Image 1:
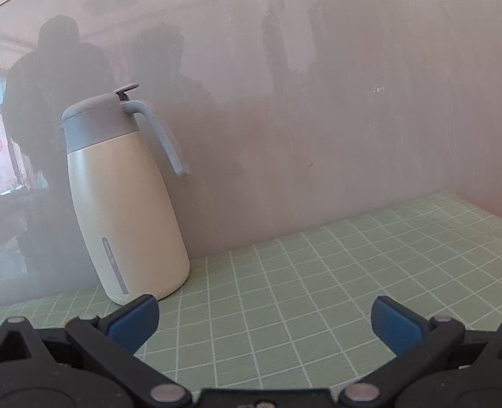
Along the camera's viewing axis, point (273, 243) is 18.7 inches out.
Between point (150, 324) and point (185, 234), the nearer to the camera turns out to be point (150, 324).
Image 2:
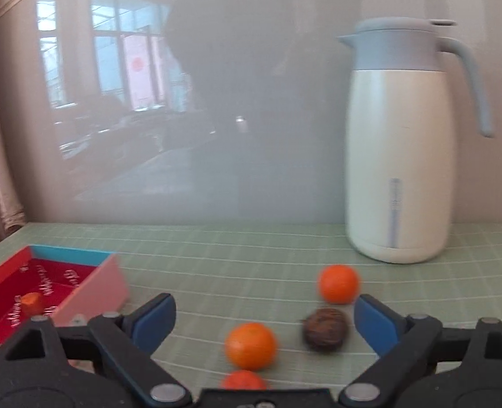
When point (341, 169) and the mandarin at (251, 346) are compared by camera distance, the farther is point (341, 169).
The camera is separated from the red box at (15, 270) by 13.4 inches.
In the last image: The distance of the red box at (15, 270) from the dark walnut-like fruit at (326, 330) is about 14.9 inches.
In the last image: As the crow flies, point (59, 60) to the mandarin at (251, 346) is 24.2 inches.
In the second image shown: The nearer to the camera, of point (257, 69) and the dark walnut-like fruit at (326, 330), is the dark walnut-like fruit at (326, 330).
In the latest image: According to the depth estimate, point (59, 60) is 20.5 inches from the camera.
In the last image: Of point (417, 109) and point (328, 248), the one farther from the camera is point (328, 248).
